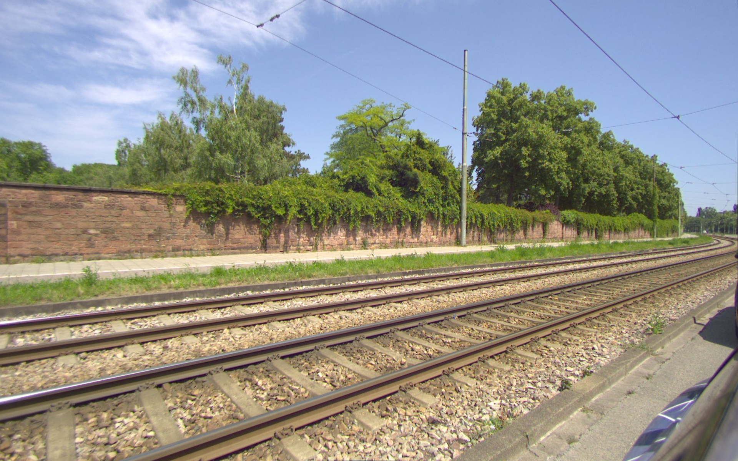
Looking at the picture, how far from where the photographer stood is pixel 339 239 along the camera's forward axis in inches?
683

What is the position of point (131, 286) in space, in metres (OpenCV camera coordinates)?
(-4.37, 1.09, 7.16)

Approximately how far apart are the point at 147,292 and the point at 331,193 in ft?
34.0

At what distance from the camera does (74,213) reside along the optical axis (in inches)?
435

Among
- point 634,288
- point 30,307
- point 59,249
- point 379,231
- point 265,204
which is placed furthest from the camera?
point 379,231

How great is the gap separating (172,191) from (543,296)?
37.7ft

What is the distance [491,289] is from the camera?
9.47 metres

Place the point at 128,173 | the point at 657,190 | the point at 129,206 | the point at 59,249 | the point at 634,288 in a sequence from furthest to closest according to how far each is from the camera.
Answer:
the point at 657,190
the point at 128,173
the point at 129,206
the point at 59,249
the point at 634,288

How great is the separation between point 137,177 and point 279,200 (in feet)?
165

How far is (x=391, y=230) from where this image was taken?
1967cm

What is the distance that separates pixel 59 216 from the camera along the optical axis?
35.6ft

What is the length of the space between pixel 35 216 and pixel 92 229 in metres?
1.34

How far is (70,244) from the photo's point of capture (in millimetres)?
11005

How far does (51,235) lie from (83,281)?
5.10m

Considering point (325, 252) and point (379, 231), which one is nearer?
point (325, 252)

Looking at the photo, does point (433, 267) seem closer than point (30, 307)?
No

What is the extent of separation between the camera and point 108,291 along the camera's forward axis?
6.91m

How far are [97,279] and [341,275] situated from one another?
5228mm

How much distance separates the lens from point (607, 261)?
714 inches

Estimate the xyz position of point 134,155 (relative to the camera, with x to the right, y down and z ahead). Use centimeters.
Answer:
(-3098, -915, 5152)

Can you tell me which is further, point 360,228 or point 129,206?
point 360,228

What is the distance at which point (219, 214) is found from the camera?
1360 cm

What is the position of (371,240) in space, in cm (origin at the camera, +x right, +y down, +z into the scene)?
(34, 67, 1862)
